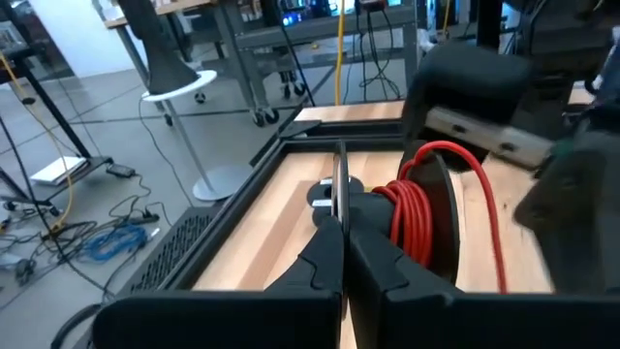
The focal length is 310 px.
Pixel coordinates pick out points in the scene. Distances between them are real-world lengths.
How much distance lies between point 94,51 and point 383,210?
19.884 ft

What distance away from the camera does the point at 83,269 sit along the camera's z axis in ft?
5.157

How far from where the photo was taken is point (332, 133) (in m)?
0.541

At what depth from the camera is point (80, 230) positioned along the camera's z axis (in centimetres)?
186.6

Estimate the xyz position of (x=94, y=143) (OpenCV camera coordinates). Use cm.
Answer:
(-218.7, -33.7, 311.6)

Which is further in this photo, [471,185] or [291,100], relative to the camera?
[291,100]

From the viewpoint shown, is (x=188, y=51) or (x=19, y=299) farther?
(x=188, y=51)

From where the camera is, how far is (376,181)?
0.422 meters

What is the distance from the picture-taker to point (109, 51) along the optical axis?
4.825 metres

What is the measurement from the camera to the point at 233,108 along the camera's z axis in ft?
9.991

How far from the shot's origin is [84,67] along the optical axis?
4.853 metres

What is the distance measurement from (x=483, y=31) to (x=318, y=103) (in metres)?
1.603

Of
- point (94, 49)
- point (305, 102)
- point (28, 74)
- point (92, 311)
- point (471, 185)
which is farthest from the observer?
point (94, 49)

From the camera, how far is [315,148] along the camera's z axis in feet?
1.701

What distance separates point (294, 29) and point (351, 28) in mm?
473

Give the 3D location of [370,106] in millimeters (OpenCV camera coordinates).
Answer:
(116, -143, 628)

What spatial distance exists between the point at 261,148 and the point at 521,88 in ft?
7.154

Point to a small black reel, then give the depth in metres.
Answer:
[442,215], 0.106 metres
